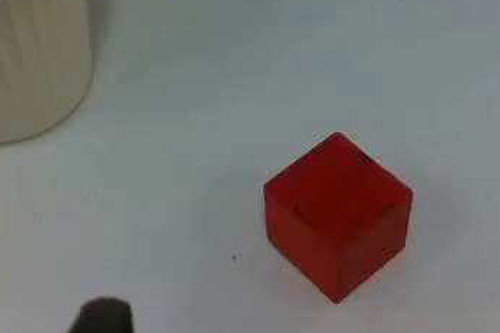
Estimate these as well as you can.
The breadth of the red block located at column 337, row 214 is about 6.7 centimeters.
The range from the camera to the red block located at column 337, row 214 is 40.0 centimeters.
